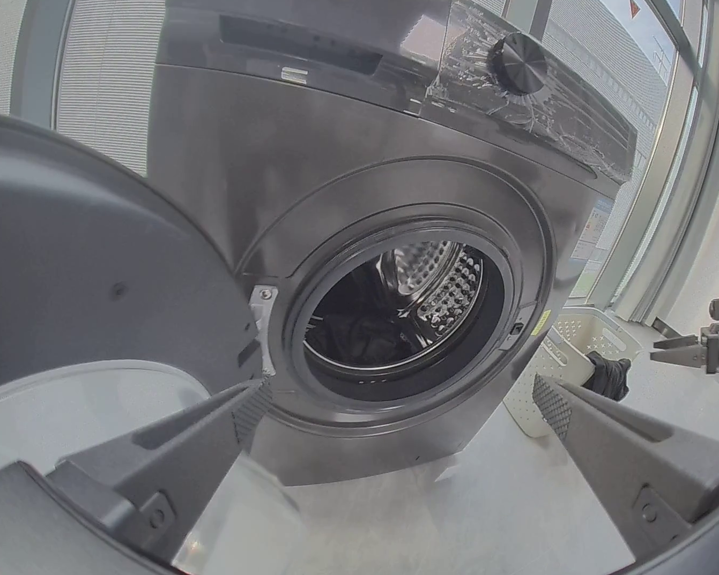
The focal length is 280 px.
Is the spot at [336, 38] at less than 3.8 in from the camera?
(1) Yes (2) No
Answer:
(2)
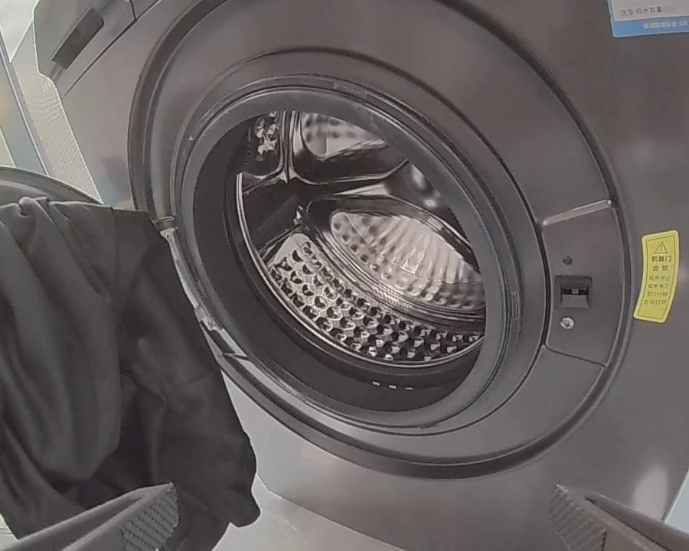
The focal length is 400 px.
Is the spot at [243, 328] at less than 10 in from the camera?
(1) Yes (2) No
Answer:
(2)
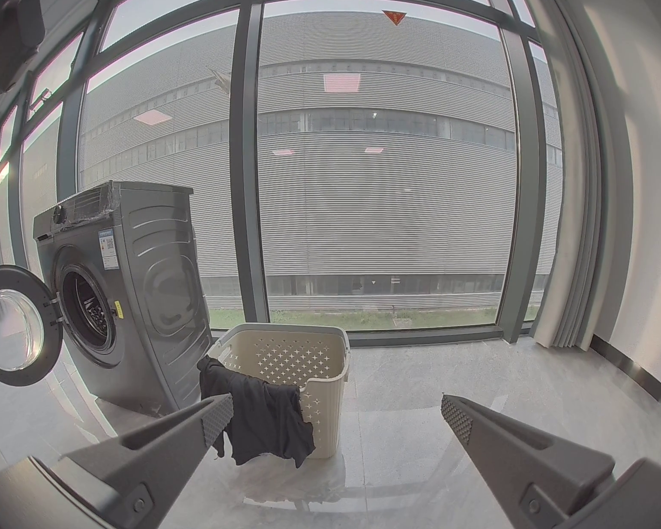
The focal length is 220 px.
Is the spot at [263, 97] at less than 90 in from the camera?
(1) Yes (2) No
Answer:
(1)
